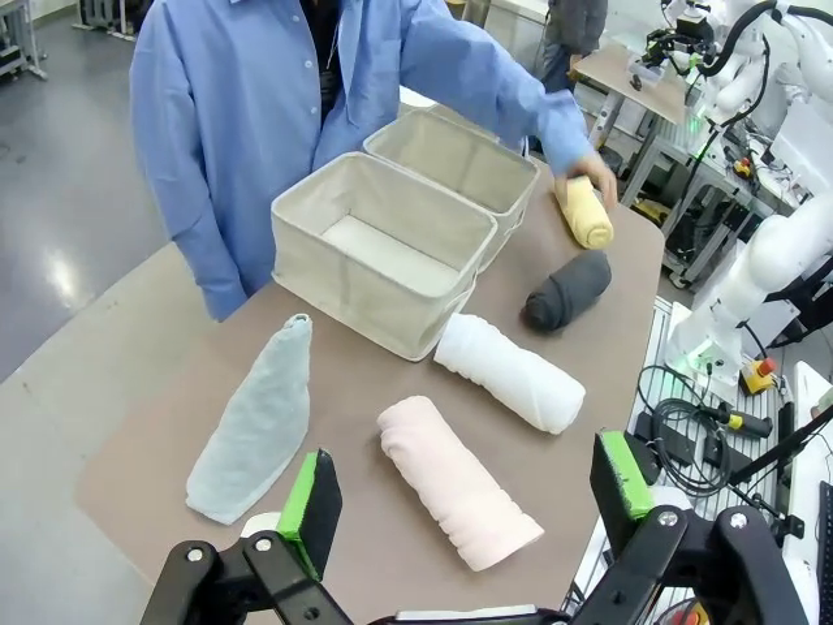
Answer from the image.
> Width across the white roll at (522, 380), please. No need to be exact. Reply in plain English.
The white roll at (522, 380) has a width of 7 cm.
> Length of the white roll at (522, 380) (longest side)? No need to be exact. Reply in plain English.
Judging from the image, the white roll at (522, 380) is about 21 cm long.
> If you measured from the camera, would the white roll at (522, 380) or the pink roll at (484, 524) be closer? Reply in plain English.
Comparing how far the white roll at (522, 380) and the pink roll at (484, 524) are from the camera, the nearer is the pink roll.
